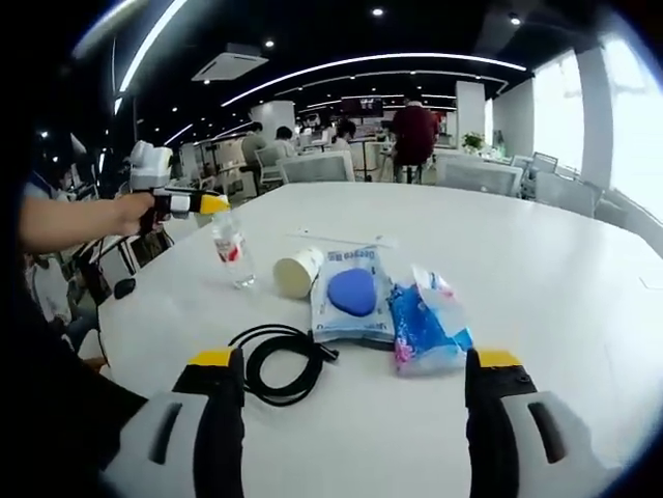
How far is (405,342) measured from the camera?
0.778 ft

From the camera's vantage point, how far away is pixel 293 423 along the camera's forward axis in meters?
0.180

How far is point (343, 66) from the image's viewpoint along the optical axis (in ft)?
11.655

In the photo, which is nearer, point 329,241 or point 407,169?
point 329,241

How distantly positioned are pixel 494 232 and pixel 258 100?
6.150 metres

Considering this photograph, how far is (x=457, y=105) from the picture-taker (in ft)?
13.073

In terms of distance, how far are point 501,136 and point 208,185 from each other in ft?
21.819

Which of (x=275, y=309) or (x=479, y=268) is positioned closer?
(x=275, y=309)

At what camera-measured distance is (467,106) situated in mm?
3888

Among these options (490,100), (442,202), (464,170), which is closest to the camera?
(442,202)

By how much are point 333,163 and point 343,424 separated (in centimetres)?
117.2

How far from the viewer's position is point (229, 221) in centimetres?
35.2

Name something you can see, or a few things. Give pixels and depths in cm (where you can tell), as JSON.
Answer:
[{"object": "coiled black cable", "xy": [271, 362]}, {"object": "paper cup", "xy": [294, 272], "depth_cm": 34.5}, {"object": "blue printed tissue pack", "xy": [426, 330], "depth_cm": 23.4}]

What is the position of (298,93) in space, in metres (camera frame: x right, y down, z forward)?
(-1.402, -4.341, 4.710)

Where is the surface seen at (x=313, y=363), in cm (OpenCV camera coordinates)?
(-4.5, 13.4, 24.0)

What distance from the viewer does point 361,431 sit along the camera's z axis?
17.2cm

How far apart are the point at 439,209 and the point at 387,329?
21.97 inches

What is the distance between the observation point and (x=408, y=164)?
248.0cm
